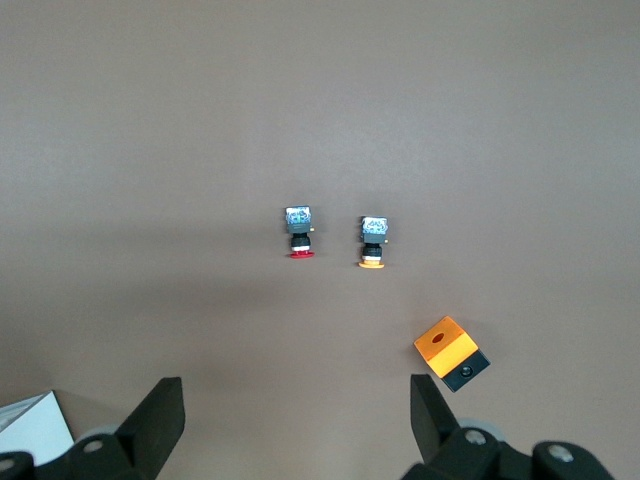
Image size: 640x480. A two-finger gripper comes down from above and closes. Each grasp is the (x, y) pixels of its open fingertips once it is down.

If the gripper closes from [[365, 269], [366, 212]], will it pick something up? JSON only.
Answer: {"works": true}

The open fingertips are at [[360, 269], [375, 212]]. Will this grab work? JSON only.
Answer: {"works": true}

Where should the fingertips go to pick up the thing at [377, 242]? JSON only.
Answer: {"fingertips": [[354, 241], [388, 241]]}

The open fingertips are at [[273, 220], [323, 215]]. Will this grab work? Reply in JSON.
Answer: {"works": true}

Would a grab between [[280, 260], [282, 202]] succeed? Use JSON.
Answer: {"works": false, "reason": "slips"}

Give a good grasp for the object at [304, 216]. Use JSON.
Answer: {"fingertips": [[283, 233], [317, 230]]}

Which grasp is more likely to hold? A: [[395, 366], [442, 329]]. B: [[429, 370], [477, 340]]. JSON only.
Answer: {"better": "B", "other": "slips"}

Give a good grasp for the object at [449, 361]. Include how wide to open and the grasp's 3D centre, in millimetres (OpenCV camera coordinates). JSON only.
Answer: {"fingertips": [[429, 373], [476, 336]], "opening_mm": 90, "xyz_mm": [196, 171, 580]}

